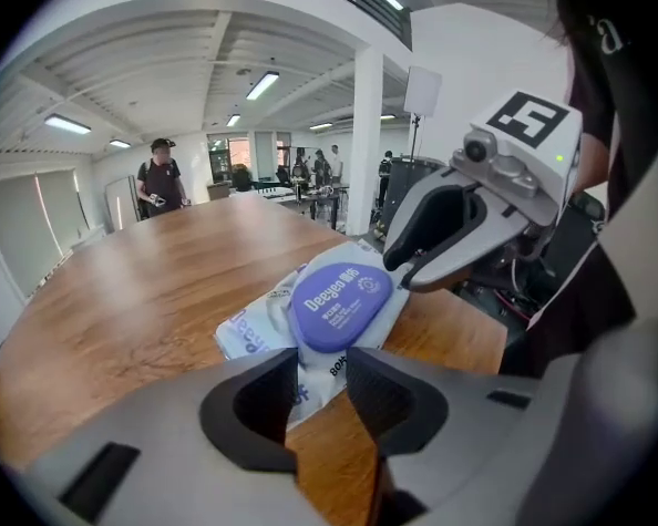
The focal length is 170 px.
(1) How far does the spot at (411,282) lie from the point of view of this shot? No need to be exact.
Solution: It's 11 cm away.
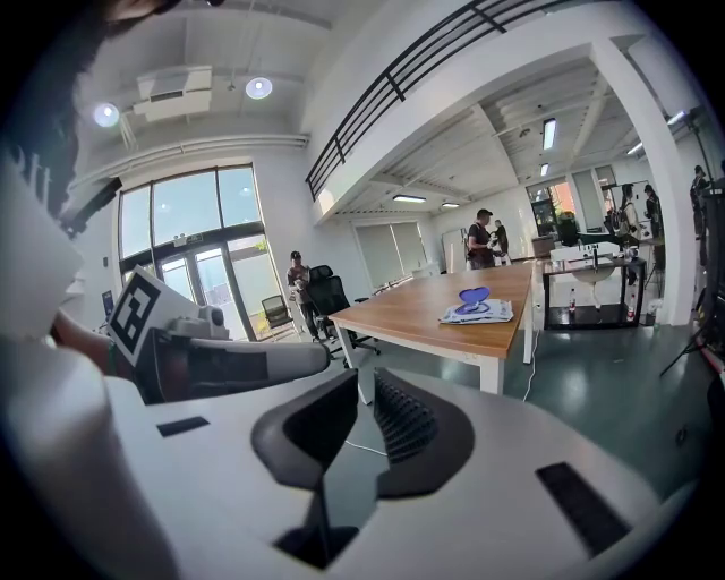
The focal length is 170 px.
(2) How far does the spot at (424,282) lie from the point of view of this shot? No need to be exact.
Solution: It's 132 cm away.
